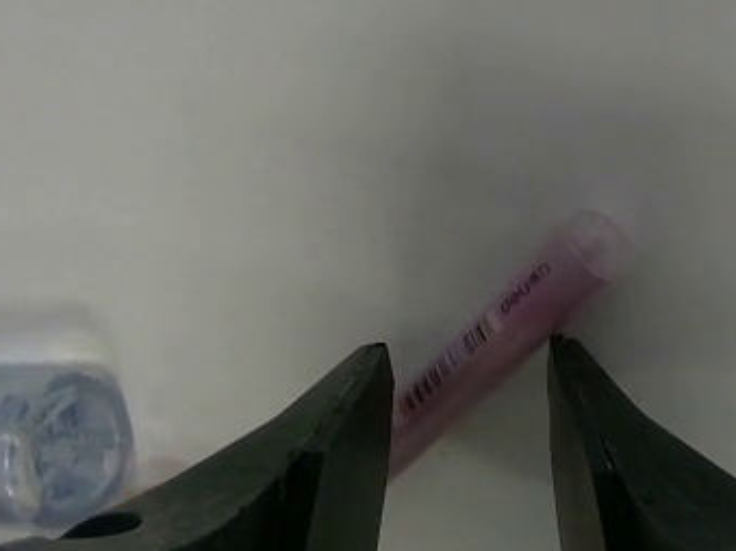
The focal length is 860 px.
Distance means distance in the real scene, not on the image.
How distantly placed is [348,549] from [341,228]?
0.069 m

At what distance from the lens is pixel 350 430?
4.32 inches

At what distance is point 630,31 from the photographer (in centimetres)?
13.0

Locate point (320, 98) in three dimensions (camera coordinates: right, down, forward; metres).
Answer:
(-0.008, -0.032, 0.158)

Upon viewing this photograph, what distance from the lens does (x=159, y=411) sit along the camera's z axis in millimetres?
193

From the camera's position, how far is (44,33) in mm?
184

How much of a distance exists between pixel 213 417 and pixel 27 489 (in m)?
0.038

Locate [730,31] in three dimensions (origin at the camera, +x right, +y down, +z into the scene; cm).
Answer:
(5.5, -3.7, 12.3)

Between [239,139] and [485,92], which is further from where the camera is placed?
[239,139]

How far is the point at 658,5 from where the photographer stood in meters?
0.127

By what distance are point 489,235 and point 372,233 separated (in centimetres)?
2.3

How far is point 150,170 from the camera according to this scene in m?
0.179

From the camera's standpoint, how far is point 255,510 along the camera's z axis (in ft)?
0.262

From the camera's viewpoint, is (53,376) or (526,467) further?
(53,376)

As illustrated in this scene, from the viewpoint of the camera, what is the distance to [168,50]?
0.171 meters

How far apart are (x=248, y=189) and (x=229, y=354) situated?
0.035 m

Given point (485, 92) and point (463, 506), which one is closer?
point (485, 92)
